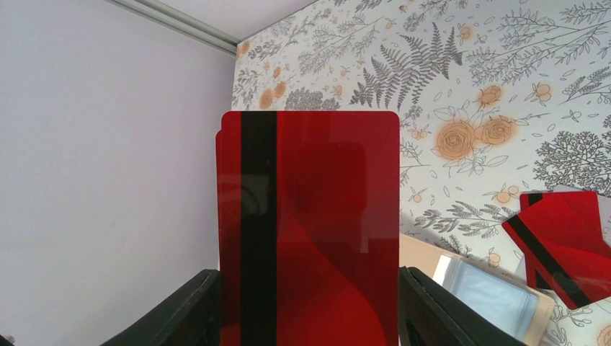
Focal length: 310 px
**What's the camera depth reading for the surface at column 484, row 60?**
329 millimeters

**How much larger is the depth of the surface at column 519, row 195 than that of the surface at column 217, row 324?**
203 millimeters

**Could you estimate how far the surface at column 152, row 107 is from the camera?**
604 millimeters

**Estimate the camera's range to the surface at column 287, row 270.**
89 millimeters

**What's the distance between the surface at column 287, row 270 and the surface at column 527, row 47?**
345 millimeters

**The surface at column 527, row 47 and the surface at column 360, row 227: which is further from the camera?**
the surface at column 527, row 47

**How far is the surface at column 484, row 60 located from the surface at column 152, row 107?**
565 millimeters

